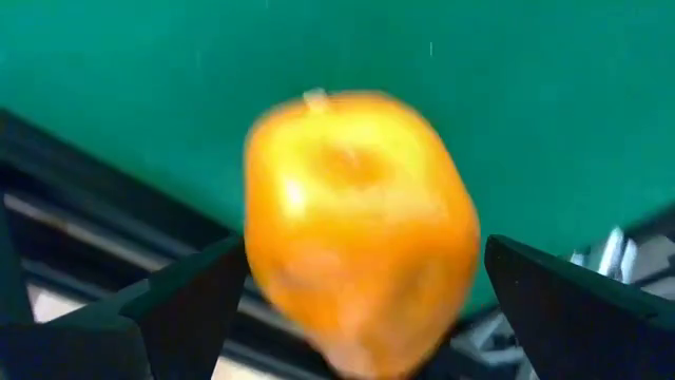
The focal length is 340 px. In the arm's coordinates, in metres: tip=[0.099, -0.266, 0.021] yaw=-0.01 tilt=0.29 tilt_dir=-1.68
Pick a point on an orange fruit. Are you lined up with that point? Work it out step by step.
Orange fruit: at (362, 232)
Spot straight below the gripper: (371, 253)
Gap right in the image ≈ -0.004 m
Gap up in the image ≈ 0.023 m
Image right, in the arm's axes = (cos(yaw), sin(yaw)) = (cos(-0.01), sin(-0.01)) = (1.000, -0.010)
Image up, in the arm's axes = (-sin(yaw), cos(yaw)) = (0.010, 1.000)
Move = gap right × image right + gap up × image up = -0.004 × (1.000, -0.010) + 0.023 × (0.010, 1.000) = (-0.004, 0.023) m
Target = tip + move = (0.099, -0.266) + (-0.004, 0.023) = (0.095, -0.243) m
Length of the move = √((-0.004)² + 0.023²) = 0.023 m
Lined up (within 0.02 m)? 0.023 ≥ 0.02, so no
